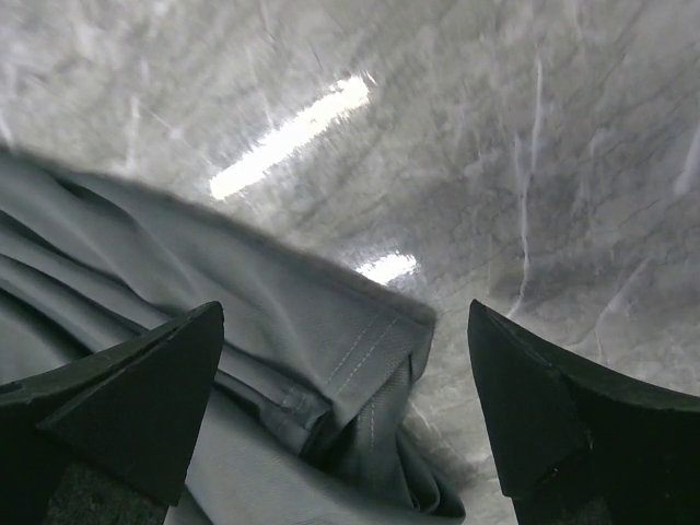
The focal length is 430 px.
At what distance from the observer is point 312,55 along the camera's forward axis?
0.145 meters

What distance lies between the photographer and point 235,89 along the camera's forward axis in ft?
0.518

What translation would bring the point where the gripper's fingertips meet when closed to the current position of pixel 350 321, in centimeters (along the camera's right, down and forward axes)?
(0.2, 0.6, 2.2)

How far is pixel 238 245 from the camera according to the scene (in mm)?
181

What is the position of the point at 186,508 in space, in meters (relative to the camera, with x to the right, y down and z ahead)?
(-0.083, 0.119, 0.205)

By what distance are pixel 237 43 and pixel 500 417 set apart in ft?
0.486

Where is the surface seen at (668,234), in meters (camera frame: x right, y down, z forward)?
(0.096, -0.008, 0.132)

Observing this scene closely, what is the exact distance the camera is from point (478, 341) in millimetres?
136

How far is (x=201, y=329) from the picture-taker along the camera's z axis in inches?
5.10

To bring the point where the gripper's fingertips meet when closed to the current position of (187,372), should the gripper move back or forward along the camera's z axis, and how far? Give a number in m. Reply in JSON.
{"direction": "back", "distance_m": 0.030}

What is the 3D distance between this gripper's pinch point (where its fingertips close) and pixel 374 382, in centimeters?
3.6

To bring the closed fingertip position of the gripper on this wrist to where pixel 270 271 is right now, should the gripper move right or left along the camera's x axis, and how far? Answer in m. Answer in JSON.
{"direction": "left", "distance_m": 0.031}

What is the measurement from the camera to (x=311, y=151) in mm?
158

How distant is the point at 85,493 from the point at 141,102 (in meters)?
0.148

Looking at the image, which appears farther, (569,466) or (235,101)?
(235,101)

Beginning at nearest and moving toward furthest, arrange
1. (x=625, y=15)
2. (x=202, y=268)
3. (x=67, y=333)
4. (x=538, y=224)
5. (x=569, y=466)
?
(x=569, y=466) < (x=625, y=15) < (x=538, y=224) < (x=202, y=268) < (x=67, y=333)

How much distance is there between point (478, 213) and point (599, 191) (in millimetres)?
38

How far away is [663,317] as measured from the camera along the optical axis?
14.2 centimetres

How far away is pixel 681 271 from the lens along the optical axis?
0.135 m

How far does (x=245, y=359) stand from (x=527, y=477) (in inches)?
4.91

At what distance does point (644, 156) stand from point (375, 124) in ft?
0.273

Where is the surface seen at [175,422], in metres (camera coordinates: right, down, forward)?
(-0.048, 0.042, 0.111)

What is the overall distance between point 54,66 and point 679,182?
0.777 ft

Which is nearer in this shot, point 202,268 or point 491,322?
point 491,322

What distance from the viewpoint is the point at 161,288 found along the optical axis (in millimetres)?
190

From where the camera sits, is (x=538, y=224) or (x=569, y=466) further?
(x=538, y=224)

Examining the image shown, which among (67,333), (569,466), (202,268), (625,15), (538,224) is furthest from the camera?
(67,333)
